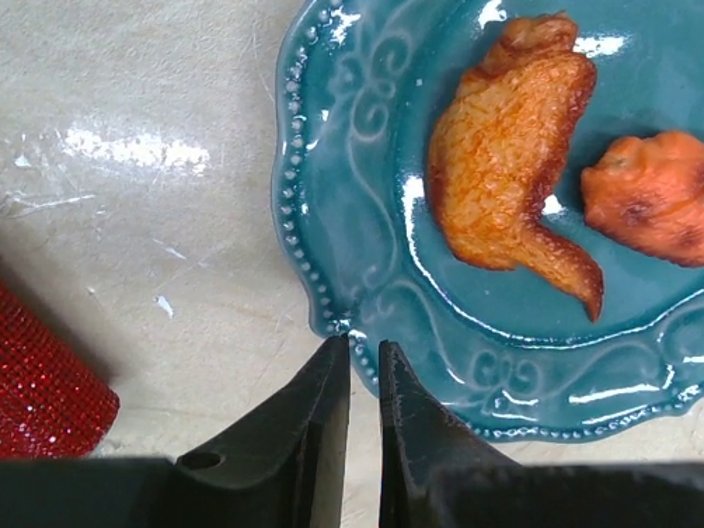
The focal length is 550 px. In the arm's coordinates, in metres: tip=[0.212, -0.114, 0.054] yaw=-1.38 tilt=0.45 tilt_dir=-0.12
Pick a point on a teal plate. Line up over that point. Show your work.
Teal plate: pixel (703, 14)
Spot straight below the gripper: (350, 283)
Error right in the image ~ 0.117 m
Error up in the image ~ 0.084 m
Image right, in the arm's axes = (cos(yaw), sin(yaw)) = (cos(-1.38), sin(-1.38)) = (0.190, -0.982)
Image up, in the arm's axes = (-sin(yaw), cos(yaw)) = (0.982, 0.190)
Move = error right * image right + error up * image up = 0.117 * (0.190, -0.982) + 0.084 * (0.982, 0.190) = (0.105, -0.099) m
New position = tip + move = (0.212, -0.114) + (0.105, -0.099) = (0.317, -0.213) m
Length of the move = sqrt(0.105**2 + (-0.099)**2) = 0.144 m
Already lined up (within 0.02 m)? 0.144 >= 0.02, so no
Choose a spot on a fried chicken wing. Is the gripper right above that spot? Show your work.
Fried chicken wing: pixel (687, 202)
Spot straight below the gripper: (350, 283)
Error right in the image ~ 0.105 m
Error up in the image ~ 0.031 m
Image right, in the arm's axes = (cos(yaw), sin(yaw)) = (cos(-1.38), sin(-1.38)) = (0.190, -0.982)
Image up, in the arm's axes = (-sin(yaw), cos(yaw)) = (0.982, 0.190)
Move = error right * image right + error up * image up = 0.105 * (0.190, -0.982) + 0.031 * (0.982, 0.190) = (0.050, -0.097) m
New position = tip + move = (0.212, -0.114) + (0.050, -0.097) = (0.262, -0.211) m
Length of the move = sqrt(0.050**2 + (-0.097)**2) = 0.109 m
Lined up (within 0.02 m)? 0.109 >= 0.02, so no
